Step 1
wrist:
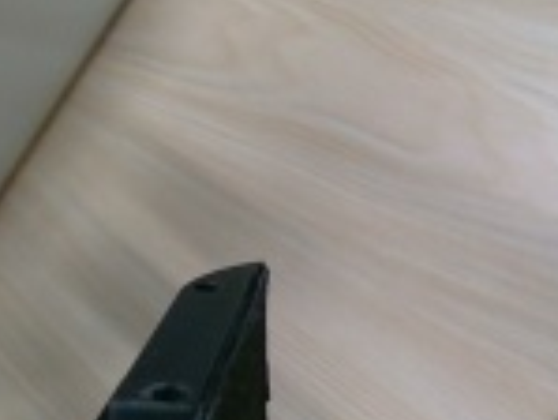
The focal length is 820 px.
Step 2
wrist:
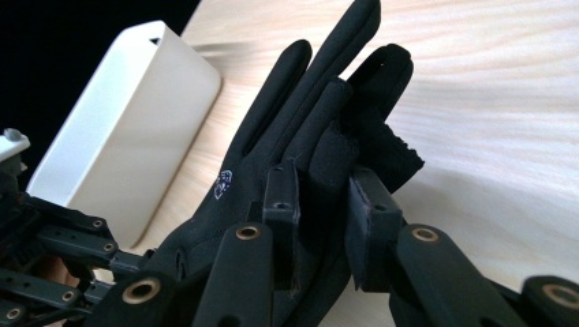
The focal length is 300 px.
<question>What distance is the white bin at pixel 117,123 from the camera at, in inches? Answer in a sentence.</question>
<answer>By my estimate, the white bin at pixel 117,123 is 11.8 inches from the camera.</answer>
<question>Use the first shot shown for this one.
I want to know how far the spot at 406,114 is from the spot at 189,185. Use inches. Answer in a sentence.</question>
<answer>In the real scene, the spot at 406,114 and the spot at 189,185 are separated by 3.9 inches, point to point.</answer>
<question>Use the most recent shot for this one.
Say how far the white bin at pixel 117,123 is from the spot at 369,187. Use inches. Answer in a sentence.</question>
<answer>The distance of the white bin at pixel 117,123 from the spot at 369,187 is about 11.7 inches.</answer>
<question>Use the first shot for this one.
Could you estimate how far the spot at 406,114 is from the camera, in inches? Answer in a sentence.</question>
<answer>The spot at 406,114 appears at a camera distance of 10.3 inches.</answer>
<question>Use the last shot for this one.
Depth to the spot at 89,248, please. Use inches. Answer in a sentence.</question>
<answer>From where the picture was taken, the spot at 89,248 is about 7.5 inches away.</answer>
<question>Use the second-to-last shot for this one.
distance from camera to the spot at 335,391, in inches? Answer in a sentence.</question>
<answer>From the lens, the spot at 335,391 is about 9.2 inches away.</answer>
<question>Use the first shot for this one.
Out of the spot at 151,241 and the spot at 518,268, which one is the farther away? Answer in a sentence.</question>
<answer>Given the spot at 151,241 and the spot at 518,268, the farther one from the lens is the spot at 151,241.</answer>
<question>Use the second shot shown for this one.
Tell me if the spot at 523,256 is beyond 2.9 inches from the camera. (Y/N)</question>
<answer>Y</answer>
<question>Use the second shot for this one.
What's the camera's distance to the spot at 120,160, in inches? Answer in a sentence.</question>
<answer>The picture puts the spot at 120,160 at a depth of 12.3 inches.</answer>
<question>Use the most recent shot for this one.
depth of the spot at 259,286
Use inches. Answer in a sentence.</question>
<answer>The depth at the spot at 259,286 is 2.1 inches.</answer>
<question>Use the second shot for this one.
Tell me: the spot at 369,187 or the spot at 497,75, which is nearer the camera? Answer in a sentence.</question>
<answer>For the spot at 369,187 versus the spot at 497,75, closer to the camera is the spot at 369,187.</answer>
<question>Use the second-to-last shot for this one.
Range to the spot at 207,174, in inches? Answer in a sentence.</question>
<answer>Relative to the camera, the spot at 207,174 sits at a depth of 12.5 inches.</answer>
